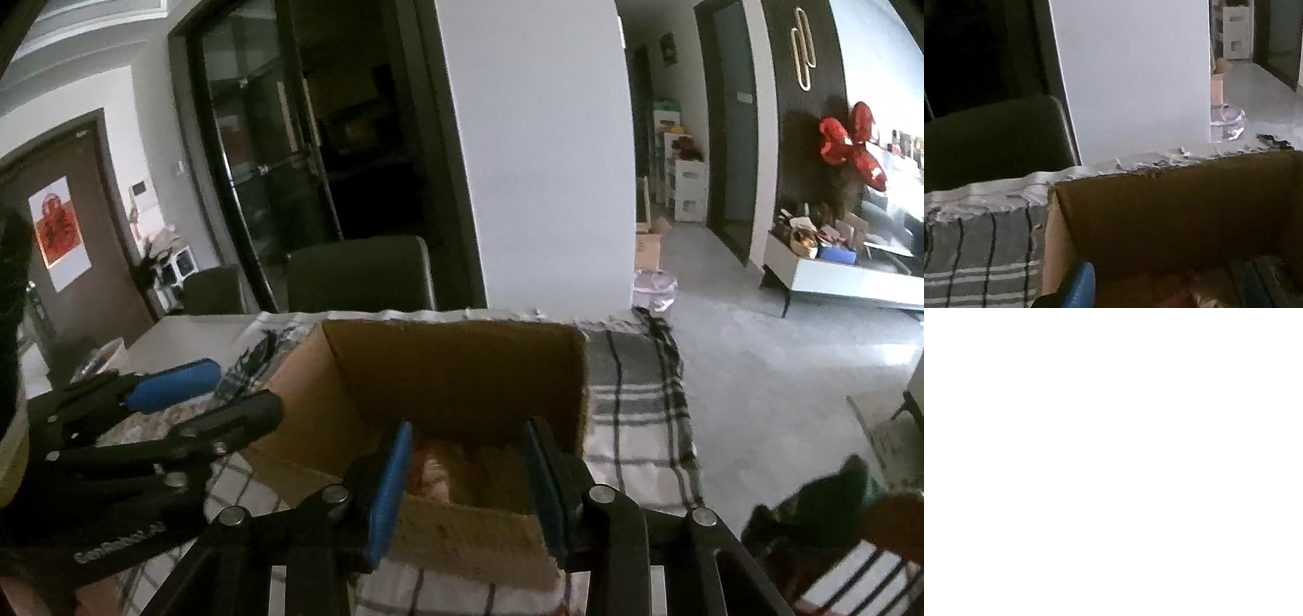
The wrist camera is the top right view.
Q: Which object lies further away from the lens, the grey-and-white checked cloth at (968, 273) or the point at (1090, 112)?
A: I think the point at (1090, 112).
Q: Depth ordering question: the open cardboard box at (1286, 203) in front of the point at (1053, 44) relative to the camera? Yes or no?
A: Yes.
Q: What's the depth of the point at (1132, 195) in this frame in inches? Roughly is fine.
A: It's 11 inches away.
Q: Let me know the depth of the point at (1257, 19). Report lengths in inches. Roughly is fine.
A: 116 inches.
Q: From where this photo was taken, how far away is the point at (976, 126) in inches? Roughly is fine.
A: 25 inches.
